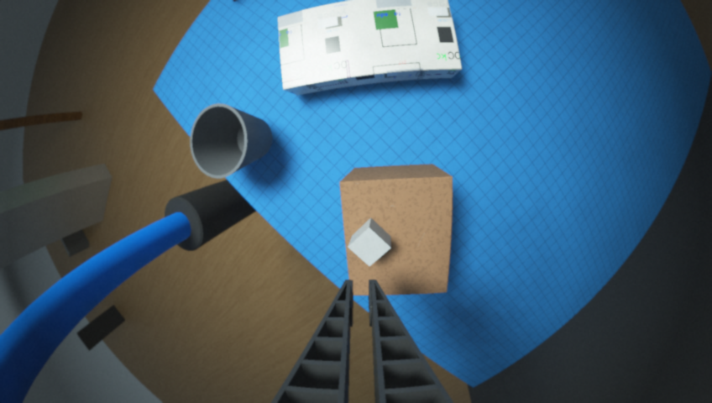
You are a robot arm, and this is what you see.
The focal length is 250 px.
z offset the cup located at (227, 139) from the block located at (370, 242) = 9.5 cm
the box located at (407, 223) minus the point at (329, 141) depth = -8.6 cm
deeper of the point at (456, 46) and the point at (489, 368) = the point at (489, 368)
